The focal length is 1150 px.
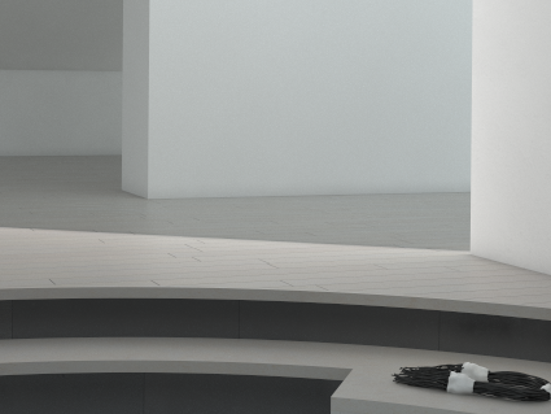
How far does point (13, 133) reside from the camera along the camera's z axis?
11983mm

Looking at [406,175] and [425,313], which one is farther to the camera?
[406,175]

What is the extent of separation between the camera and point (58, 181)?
8696 mm

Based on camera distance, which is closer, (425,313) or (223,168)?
(425,313)

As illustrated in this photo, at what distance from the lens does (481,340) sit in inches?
151

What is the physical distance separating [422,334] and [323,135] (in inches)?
154

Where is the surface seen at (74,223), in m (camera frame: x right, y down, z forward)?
(-1.03, 0.09, 5.88)

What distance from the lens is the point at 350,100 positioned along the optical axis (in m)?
7.77

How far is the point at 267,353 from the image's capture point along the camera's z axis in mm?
3809

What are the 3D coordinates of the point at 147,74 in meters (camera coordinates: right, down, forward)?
(-0.82, -0.84, 7.28)

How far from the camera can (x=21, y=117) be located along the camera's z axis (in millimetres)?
11996

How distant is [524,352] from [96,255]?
185cm

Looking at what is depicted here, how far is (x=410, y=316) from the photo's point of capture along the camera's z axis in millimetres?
3911

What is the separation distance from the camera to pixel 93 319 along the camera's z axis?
4.00 metres

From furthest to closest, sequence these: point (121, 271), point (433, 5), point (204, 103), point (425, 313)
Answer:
point (433, 5) > point (204, 103) > point (121, 271) > point (425, 313)

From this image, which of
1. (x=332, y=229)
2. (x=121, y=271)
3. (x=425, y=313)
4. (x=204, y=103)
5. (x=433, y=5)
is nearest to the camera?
(x=425, y=313)

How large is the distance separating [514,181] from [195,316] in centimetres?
145

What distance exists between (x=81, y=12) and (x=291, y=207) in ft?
17.2

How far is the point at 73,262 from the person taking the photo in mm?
4550

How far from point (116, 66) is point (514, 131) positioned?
8186 mm

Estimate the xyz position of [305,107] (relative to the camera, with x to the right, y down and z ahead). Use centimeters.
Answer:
(20, -67, 766)

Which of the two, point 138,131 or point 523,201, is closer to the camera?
point 523,201

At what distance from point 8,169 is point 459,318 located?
6.78 m
